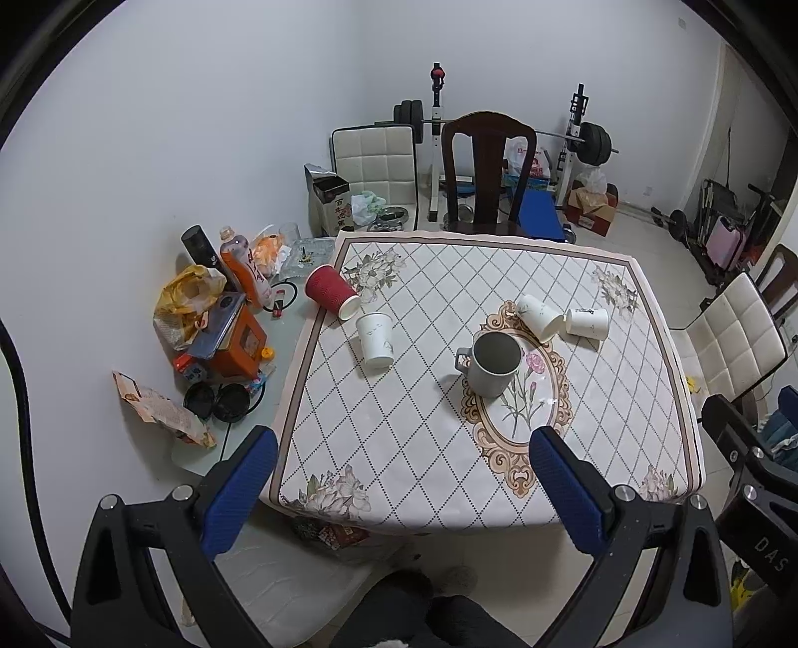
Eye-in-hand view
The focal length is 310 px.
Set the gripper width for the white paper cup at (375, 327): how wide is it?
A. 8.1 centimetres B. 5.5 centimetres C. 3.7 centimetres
B
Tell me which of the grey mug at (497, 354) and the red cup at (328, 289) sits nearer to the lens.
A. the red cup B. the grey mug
B
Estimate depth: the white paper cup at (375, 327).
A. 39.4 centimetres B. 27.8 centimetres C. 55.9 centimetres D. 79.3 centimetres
C
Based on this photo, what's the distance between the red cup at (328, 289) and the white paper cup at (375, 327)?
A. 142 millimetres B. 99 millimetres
A
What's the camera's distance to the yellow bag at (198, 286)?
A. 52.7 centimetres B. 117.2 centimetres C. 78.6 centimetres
A
